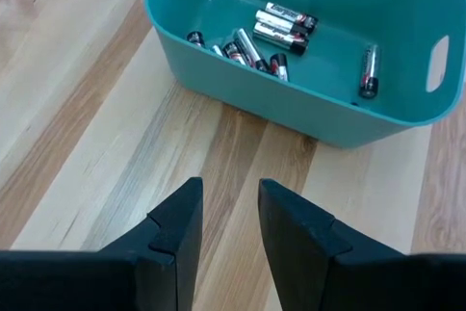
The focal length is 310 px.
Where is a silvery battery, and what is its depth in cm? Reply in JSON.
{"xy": [264, 17], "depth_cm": 28.0}
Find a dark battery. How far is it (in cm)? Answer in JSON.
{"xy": [369, 85], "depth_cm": 25.6}
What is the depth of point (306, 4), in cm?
28.3
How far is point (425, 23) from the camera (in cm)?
23.3
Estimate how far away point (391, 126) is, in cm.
18.0
